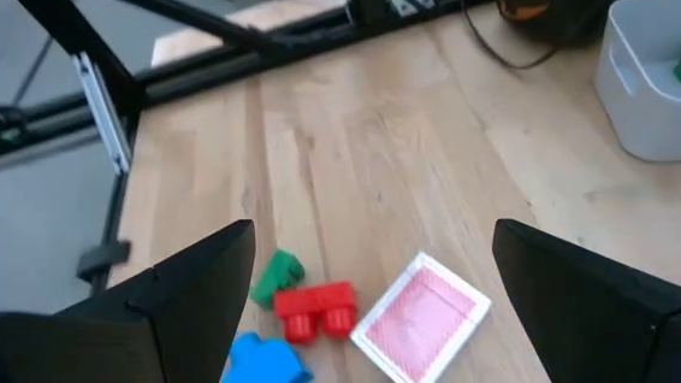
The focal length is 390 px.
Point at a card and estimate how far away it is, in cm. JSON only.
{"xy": [422, 318], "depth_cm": 29.2}
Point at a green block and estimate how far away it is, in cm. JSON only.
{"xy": [277, 277], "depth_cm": 32.3}
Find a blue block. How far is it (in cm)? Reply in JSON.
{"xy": [265, 358], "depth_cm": 28.8}
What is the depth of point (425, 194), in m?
0.375
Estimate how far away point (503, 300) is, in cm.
30.3
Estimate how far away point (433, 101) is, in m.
0.444
